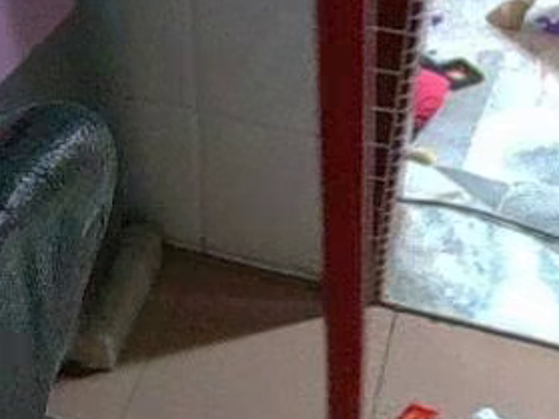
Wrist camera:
Input: Can you tell me whether the spot at pixel x=391, y=269 or the handle at x=341, y=261 is closer to the camera?
Output: handle at x=341, y=261
Input: Compute the depth difference, the spot at pixel x=193, y=359 minus the spot at pixel x=27, y=235. Answer in metres. Leave out the unit.
Output: 0.990
Input: Find the distance between the spot at pixel x=211, y=69 and the camera. Answer in metres. Leave out the unit.
Output: 0.961
Input: What's the camera's distance to the spot at pixel x=477, y=133? Answer in metres. Leave out the unit.
Output: 1.397
Input: distance the spot at pixel x=349, y=255 and the handle at x=341, y=261
Answer in metres. Leave out the unit.
Output: 0.006
Input: how far away is the spot at pixel x=349, y=255 from the camera in this shot
Answer in metres. Leave out the unit.
Output: 0.390
Input: So how far away from us is the spot at pixel x=111, y=345 in this picture? Answer in metres. Leave out the unit.
Output: 1.023
Input: how far the spot at pixel x=477, y=133 from the spot at pixel x=193, y=359
Answer in metres. Leave out the unit.
Output: 0.648
